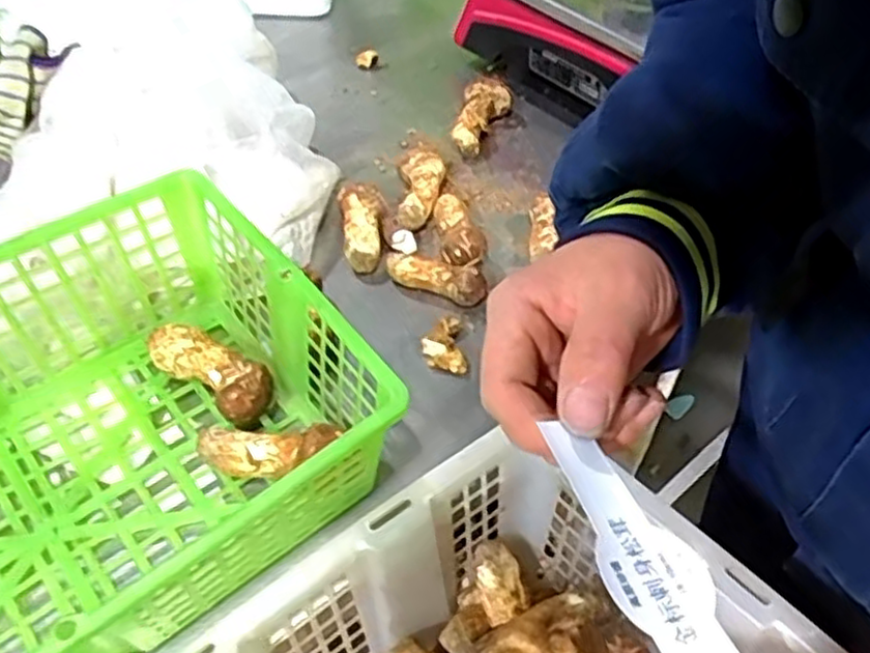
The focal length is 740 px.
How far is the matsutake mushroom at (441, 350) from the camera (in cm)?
50.4
